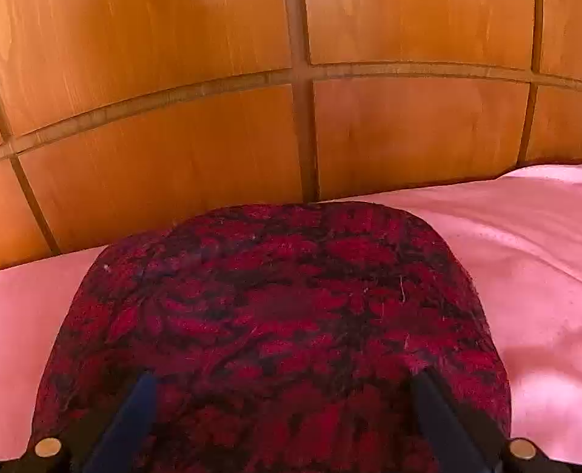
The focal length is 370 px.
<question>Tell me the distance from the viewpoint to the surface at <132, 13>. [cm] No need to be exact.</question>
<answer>I'd estimate 31cm.</answer>
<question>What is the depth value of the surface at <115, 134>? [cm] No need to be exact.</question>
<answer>Somewhere near 39cm.</answer>
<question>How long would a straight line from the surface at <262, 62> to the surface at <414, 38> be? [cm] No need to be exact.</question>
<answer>My estimate is 17cm.</answer>
